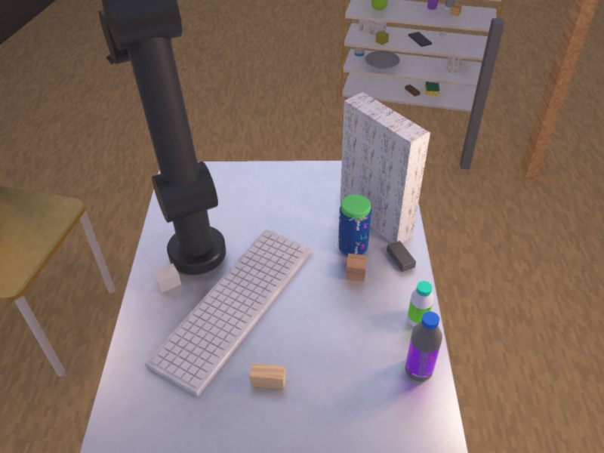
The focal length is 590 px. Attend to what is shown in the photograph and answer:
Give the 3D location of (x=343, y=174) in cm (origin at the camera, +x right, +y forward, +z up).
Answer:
(10.1, 142.5, 12.5)

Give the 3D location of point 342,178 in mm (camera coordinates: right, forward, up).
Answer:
(99, 1438, 117)

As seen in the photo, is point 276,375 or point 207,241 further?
point 207,241

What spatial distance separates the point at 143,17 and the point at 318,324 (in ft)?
2.221

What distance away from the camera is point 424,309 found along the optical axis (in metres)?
1.181

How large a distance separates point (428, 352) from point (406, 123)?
18.50 inches

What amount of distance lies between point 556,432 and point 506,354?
0.991 feet

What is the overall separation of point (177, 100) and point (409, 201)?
1.789 ft

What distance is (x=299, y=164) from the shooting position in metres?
1.609

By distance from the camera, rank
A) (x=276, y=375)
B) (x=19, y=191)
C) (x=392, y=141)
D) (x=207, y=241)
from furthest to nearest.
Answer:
(x=19, y=191)
(x=207, y=241)
(x=392, y=141)
(x=276, y=375)

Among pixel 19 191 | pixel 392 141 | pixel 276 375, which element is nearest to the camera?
pixel 276 375

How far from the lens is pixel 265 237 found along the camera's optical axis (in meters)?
1.392

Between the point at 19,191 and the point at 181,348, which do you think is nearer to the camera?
the point at 181,348

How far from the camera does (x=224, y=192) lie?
1.534 meters

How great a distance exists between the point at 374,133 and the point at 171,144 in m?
0.426

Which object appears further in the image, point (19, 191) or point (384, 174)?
point (19, 191)

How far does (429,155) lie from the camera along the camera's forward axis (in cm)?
288.5

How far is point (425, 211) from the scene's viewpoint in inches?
102.68

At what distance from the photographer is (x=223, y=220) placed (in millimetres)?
1460

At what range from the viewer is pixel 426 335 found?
3.431 feet

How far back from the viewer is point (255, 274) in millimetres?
1311

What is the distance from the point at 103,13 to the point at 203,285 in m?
0.591

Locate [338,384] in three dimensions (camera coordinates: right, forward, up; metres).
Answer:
(0.071, 1.133, -0.305)
